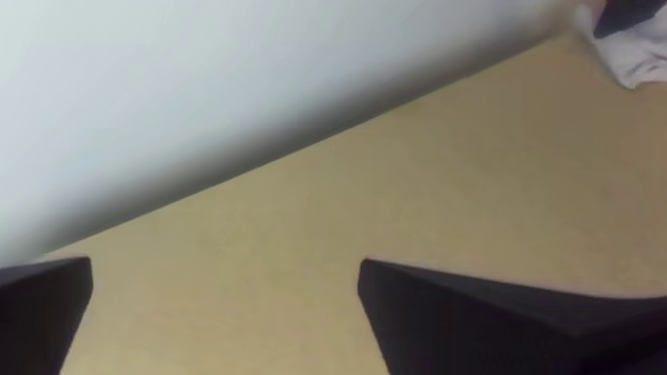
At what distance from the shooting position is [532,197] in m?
0.43

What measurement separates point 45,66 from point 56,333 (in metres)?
0.57

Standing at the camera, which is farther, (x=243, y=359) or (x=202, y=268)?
(x=202, y=268)

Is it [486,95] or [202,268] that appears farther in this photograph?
[486,95]

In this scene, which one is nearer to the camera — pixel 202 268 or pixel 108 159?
pixel 202 268

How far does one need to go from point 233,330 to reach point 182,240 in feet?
0.42

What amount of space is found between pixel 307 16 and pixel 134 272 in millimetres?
448

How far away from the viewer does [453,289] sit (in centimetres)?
7.8

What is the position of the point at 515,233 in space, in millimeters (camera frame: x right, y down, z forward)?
(170, 43, 398)

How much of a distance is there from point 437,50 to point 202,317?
2.133 feet

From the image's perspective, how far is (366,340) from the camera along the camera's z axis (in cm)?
34.2

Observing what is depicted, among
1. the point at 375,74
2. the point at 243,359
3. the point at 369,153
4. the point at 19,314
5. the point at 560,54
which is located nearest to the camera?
the point at 19,314

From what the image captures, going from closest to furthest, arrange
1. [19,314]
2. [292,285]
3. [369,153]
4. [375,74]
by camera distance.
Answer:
[19,314] < [292,285] < [369,153] < [375,74]

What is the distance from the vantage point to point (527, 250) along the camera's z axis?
1.252ft

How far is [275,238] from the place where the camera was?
43.2 cm

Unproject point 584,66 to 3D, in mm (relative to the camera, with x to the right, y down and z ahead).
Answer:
(381, -163, 584)

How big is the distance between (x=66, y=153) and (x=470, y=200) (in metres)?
0.55

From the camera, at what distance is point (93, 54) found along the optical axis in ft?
1.75

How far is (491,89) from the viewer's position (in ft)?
1.88

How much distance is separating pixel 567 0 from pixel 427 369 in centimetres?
110.7

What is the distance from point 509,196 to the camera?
0.43 metres

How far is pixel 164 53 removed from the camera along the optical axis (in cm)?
58.2

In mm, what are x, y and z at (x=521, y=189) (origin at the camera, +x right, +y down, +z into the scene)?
(192, 5, 436)
